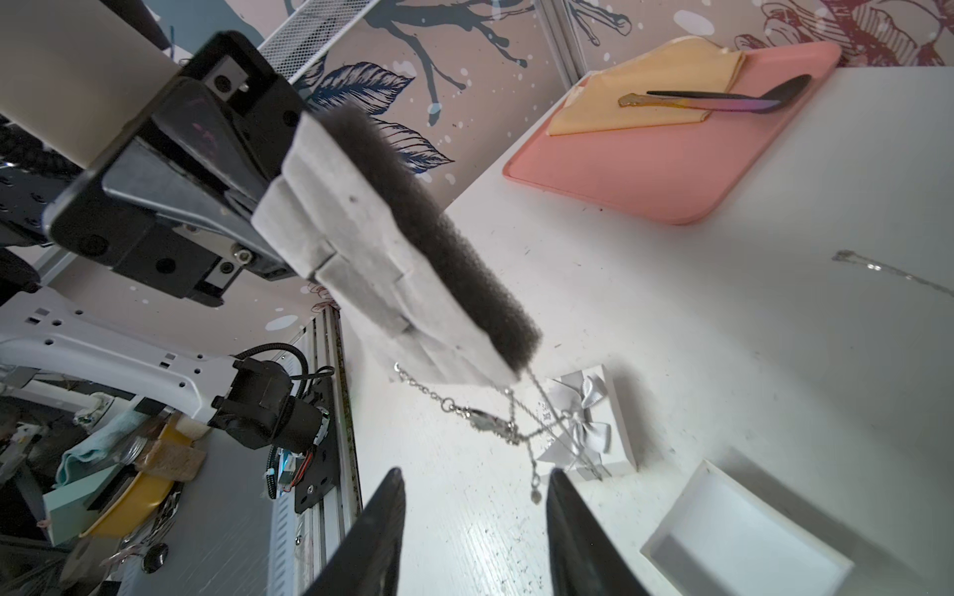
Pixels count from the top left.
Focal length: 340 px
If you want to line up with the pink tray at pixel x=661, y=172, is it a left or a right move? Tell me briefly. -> Right, judging by the image.
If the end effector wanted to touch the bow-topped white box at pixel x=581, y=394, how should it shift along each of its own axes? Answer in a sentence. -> Move the gripper 8.6 cm right, 10.3 cm down and 15.0 cm forward.
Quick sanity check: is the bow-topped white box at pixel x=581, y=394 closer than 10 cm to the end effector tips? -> no
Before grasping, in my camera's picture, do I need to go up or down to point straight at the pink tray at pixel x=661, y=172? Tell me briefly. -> Up, in the camera frame.
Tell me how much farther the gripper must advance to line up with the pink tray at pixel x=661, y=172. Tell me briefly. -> Close to 37.7 cm.
